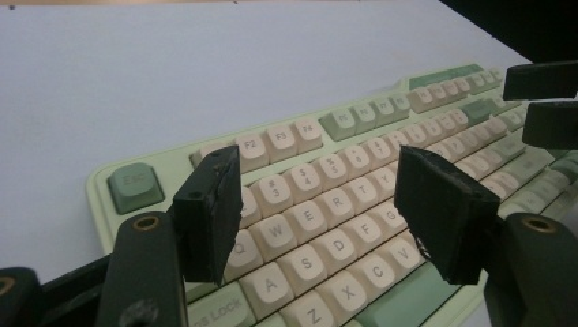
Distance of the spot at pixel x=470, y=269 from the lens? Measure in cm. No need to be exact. around 7 centimetres
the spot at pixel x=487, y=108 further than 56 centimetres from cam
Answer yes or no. no
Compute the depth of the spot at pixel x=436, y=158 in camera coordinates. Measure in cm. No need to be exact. around 9 centimetres
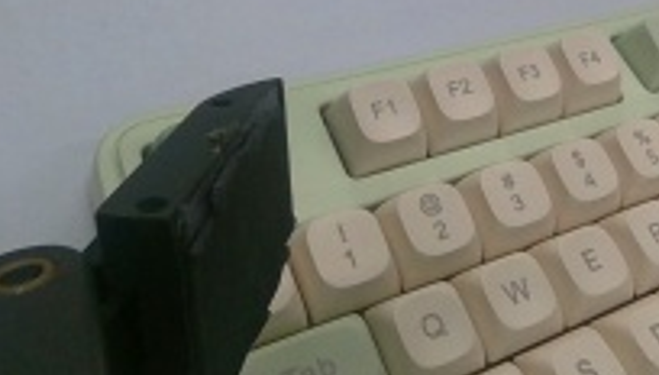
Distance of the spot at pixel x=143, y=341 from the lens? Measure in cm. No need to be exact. around 7 centimetres
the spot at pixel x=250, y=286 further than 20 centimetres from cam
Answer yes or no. no
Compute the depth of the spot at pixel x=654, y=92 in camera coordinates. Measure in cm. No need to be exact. around 17 centimetres
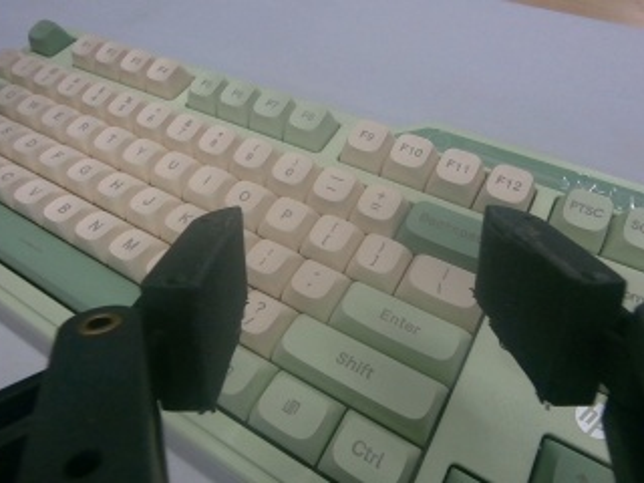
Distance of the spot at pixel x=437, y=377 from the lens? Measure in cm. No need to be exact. around 12 centimetres
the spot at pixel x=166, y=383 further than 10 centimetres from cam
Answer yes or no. no
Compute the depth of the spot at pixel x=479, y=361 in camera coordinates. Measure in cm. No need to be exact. around 13 centimetres
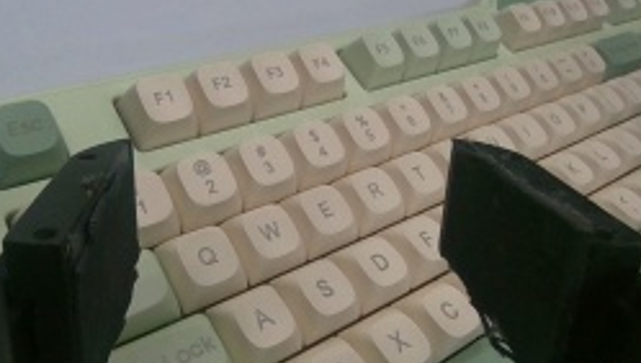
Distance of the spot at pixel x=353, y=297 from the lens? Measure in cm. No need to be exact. around 14 centimetres
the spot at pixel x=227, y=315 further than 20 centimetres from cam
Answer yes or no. no
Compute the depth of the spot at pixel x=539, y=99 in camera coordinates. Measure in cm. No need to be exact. around 23 centimetres
